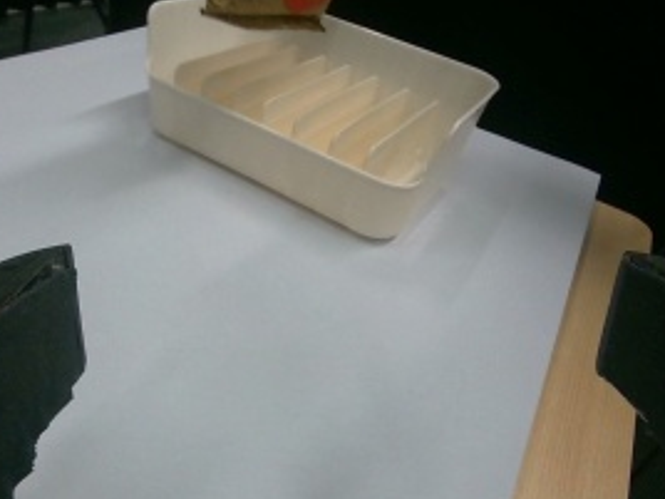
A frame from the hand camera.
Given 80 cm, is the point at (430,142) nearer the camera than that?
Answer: yes
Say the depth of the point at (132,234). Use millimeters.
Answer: 315 mm or so.
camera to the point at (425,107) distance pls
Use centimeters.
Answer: The camera is 42.9 cm from the point at (425,107).
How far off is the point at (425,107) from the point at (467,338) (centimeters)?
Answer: I get 19.9 cm.
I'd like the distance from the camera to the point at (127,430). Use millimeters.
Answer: I'd estimate 219 mm.
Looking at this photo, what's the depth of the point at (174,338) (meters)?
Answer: I'd estimate 0.262 m.
